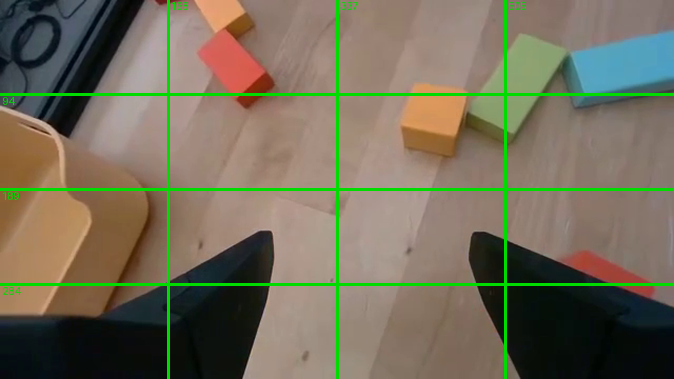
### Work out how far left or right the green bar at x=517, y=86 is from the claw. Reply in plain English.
The off-center distance of the green bar at x=517, y=86 from the gripper centerline is 9.0cm right.

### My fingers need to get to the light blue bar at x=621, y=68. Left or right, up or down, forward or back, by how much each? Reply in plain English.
Reaching the light blue bar at x=621, y=68 means the fingers travel 14.1cm right, 5.6cm up and 9.7cm forward.

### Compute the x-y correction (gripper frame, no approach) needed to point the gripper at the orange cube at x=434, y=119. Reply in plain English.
Pointing the fingers straight at the orange cube at x=434, y=119 calls for a shift of 4.1cm right and 3.0cm up.

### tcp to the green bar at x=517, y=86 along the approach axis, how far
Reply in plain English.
Ignoring sideways offset, the green bar at x=517, y=86 is ahead of the fingertips along the approach axis by 10.5cm.

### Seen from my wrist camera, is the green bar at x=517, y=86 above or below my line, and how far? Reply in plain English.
In the gripper frame, the vertical correction needed to align with the green bar at x=517, y=86 is 4.6cm up.

